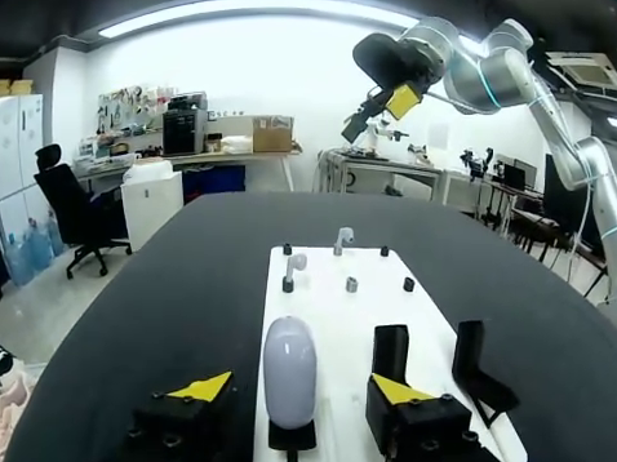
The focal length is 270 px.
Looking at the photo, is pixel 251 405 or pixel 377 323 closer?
pixel 251 405

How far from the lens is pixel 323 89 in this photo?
280.4cm

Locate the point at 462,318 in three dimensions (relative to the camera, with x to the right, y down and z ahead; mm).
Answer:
(153, 80, 228)

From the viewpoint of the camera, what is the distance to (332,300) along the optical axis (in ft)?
0.779

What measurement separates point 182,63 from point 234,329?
133.83 inches

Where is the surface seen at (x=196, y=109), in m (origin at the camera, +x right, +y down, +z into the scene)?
(-1.052, -1.217, 2.297)

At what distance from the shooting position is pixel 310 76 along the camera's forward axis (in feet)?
8.995

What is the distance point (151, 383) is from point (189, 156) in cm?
259.4

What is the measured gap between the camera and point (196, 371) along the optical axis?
0.158m

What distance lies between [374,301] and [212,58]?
3315 mm

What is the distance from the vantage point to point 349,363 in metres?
0.166

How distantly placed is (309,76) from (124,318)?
3.139 m

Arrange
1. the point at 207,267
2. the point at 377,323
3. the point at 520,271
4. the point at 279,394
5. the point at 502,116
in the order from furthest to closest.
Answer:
the point at 502,116
the point at 520,271
the point at 207,267
the point at 377,323
the point at 279,394

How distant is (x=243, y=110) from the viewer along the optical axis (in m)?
2.791

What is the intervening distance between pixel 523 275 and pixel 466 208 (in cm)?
364.4

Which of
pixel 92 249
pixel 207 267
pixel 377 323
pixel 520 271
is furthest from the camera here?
pixel 92 249

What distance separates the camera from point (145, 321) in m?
0.200

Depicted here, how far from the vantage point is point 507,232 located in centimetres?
282.7

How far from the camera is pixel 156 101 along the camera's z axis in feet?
8.390

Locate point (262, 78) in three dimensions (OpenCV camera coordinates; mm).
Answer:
(-496, -1743, 2696)

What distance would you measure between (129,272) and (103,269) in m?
1.957

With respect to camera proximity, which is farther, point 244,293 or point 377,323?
point 244,293

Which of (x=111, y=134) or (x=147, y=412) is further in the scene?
(x=111, y=134)
